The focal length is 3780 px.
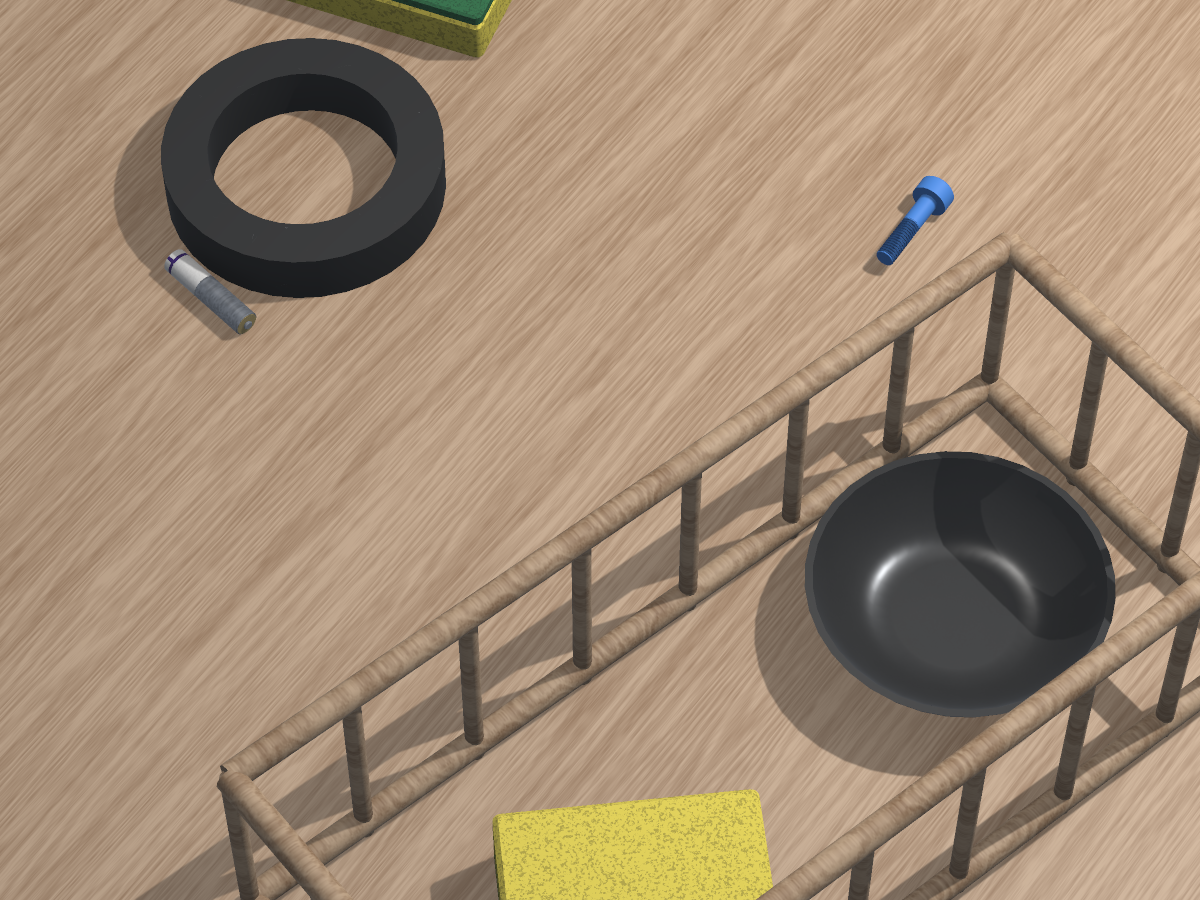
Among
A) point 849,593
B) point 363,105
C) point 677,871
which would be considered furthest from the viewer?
point 363,105

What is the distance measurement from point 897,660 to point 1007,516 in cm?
7.3

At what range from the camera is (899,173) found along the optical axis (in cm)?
153.3

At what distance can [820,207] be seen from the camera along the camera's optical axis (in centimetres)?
152.3

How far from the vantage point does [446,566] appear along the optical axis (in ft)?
4.693

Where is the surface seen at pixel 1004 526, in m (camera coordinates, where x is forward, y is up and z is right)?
(1.428, -0.029, 0.153)

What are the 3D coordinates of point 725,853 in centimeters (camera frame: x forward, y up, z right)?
(132.7, -14.2, 4.4)

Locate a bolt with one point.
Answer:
(926,205)

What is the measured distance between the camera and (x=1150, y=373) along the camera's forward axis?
4.443 feet

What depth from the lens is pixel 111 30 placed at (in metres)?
1.574

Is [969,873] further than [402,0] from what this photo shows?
No

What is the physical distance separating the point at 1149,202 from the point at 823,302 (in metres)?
0.142

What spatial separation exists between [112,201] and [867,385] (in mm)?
315

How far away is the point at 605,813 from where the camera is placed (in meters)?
1.336

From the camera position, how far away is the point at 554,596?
4.669 ft

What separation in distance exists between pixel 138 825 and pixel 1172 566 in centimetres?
39.6

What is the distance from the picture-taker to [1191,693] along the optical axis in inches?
54.56

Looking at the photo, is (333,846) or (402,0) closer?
(333,846)
